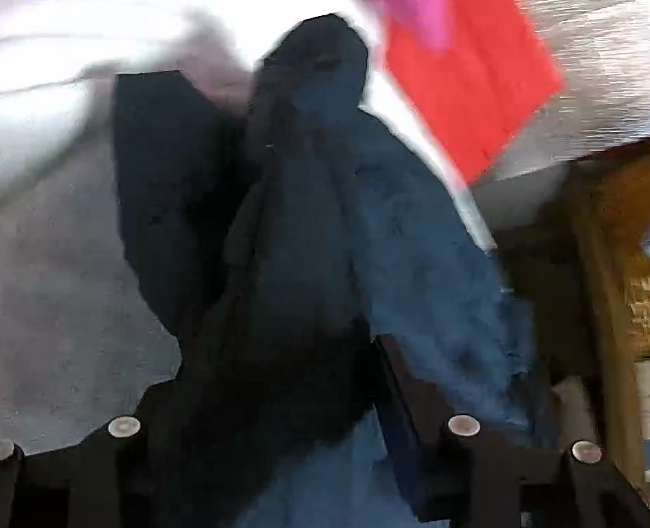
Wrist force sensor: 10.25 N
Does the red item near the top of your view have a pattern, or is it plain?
Plain
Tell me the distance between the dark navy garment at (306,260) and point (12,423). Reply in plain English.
I'd say 12 cm.
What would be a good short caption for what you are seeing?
Robot gripper at a dark piece of fabric
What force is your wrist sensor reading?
10.25 N
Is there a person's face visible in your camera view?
No, there is no face in view.
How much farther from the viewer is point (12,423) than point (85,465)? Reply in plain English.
5 cm behind.
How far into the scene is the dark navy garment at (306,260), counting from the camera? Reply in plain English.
13 cm from the camera.
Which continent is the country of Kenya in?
Africa
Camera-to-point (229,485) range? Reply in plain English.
Point (229,485) sits about 8 cm away.
